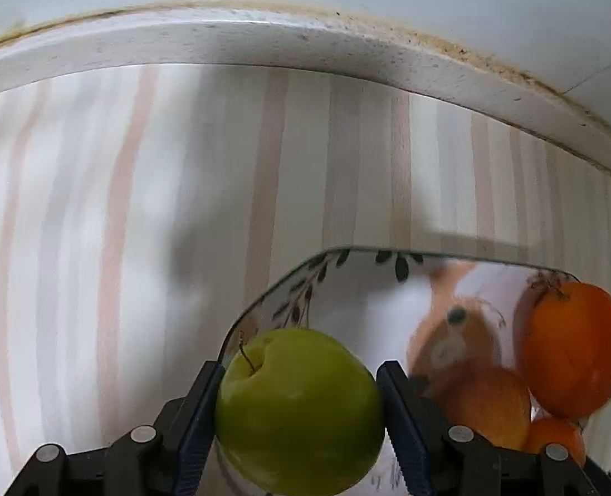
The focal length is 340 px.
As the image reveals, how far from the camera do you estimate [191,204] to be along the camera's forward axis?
6.80 inches

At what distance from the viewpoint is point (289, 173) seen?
0.601 feet

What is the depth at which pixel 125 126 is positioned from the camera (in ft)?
0.56

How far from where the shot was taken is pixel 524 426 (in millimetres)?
121

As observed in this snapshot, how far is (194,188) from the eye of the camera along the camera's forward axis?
0.17m

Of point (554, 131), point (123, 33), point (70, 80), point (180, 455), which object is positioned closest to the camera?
point (180, 455)

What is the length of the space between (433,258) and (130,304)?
0.16 metres

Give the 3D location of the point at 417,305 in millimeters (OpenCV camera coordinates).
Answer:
(60, 30, 175)

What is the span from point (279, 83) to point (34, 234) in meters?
0.17

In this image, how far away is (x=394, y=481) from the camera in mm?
160

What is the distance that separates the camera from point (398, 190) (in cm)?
19.3

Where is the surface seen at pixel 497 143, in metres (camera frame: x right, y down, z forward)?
(0.137, -0.077, 0.211)

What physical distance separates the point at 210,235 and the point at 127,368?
0.09 metres

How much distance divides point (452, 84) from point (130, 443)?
0.787ft

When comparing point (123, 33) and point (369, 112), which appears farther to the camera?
point (369, 112)

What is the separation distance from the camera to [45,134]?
0.16 meters

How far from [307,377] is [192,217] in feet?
0.38

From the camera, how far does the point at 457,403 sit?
0.13 meters

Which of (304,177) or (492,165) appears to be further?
(492,165)

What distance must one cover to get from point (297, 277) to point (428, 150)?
0.12 metres

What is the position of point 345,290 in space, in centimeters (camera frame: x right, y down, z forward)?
(1.9, 2.0, 16.4)

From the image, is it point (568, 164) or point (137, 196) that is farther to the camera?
point (568, 164)

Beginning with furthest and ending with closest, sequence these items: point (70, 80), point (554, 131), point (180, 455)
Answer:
point (554, 131) > point (70, 80) > point (180, 455)
